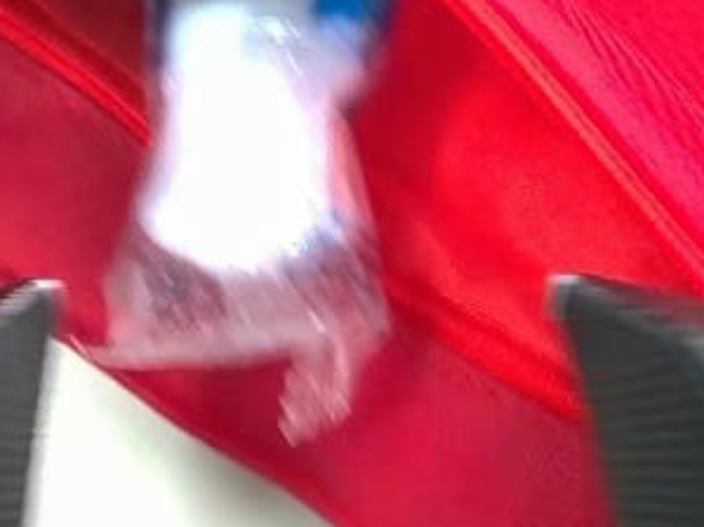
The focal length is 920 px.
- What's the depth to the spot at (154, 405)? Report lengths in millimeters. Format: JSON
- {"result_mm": 140}
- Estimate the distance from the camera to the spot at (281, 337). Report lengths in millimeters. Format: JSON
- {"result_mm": 128}
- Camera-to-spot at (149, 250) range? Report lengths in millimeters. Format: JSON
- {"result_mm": 125}
